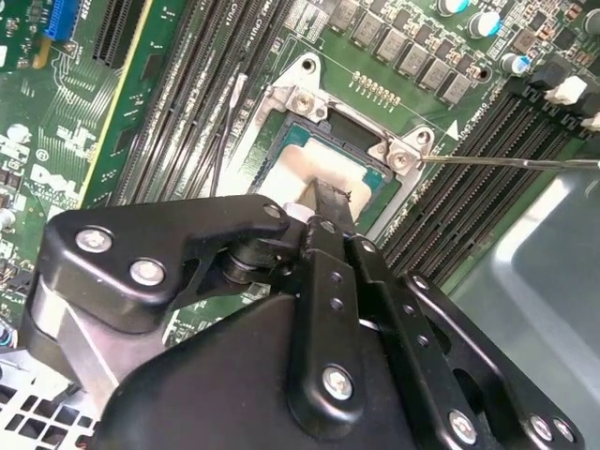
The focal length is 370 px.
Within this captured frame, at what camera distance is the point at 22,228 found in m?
0.176

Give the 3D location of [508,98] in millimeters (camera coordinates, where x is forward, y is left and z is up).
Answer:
(145, -83, 49)

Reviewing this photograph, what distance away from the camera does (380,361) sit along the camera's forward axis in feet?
0.270

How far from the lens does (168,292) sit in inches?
2.69

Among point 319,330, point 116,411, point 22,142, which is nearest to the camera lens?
point 116,411

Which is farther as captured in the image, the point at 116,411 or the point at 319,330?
the point at 319,330

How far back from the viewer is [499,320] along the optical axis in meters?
0.160

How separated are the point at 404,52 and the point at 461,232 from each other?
3.40 inches

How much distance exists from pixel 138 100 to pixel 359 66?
8.5 centimetres

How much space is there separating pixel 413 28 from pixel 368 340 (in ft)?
0.382

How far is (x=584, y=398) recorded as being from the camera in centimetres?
11.8

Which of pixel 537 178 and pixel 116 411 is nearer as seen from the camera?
pixel 116 411

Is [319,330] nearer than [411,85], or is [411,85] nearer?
[319,330]

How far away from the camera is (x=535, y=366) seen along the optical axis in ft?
0.449

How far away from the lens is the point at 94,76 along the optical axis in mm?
147

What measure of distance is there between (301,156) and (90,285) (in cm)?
10.6

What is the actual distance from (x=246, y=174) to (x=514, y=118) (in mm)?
115

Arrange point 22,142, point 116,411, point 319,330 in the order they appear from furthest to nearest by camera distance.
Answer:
point 22,142 > point 319,330 > point 116,411

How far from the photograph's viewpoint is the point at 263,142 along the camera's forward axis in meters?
0.158

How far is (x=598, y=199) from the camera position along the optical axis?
5.84 inches

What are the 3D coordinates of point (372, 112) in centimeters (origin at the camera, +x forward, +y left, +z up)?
(15.3, -3.0, 4.6)

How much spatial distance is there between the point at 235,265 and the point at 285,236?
0.018 metres

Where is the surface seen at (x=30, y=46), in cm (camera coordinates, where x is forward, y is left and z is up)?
(12.7, 9.2, 6.1)
